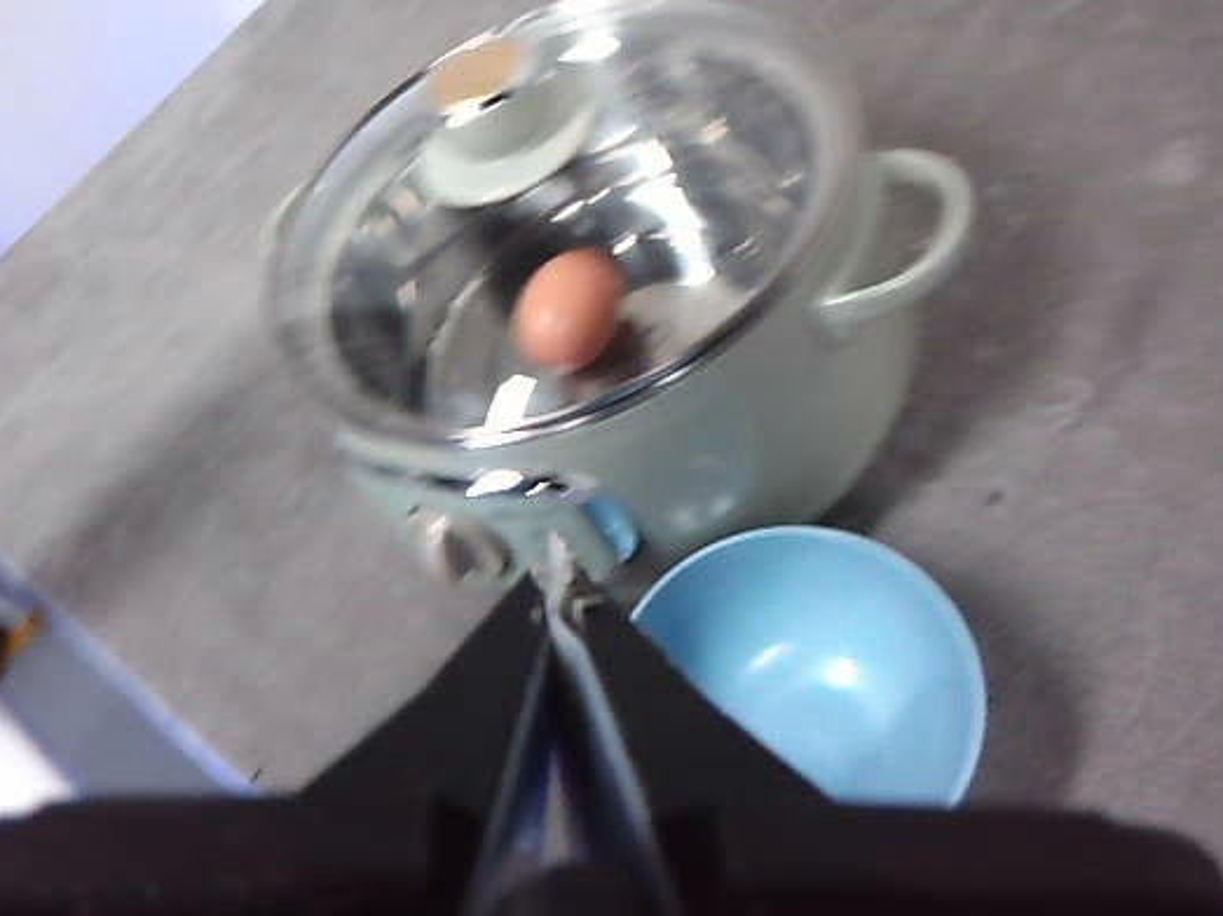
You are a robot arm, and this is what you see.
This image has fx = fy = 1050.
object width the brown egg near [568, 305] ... 55 millimetres
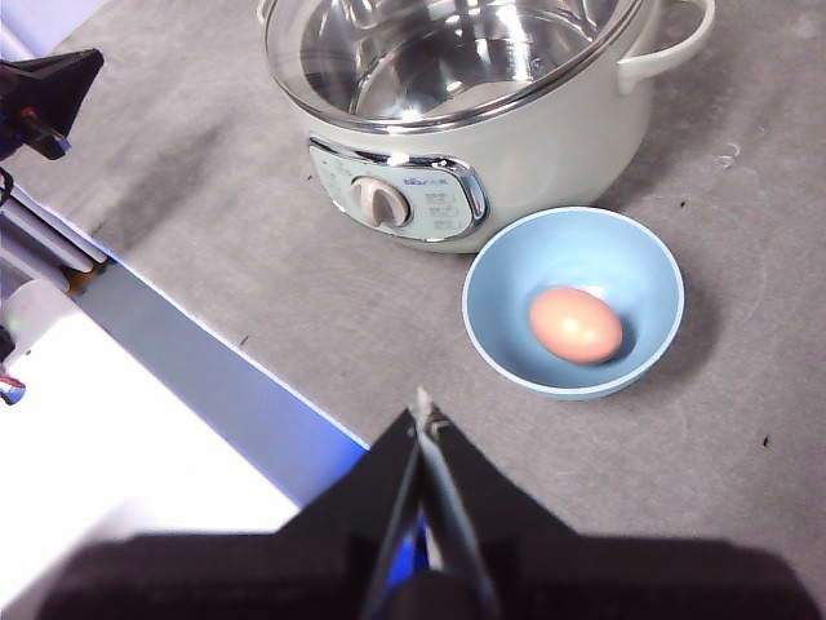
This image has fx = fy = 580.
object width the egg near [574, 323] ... 56 millimetres
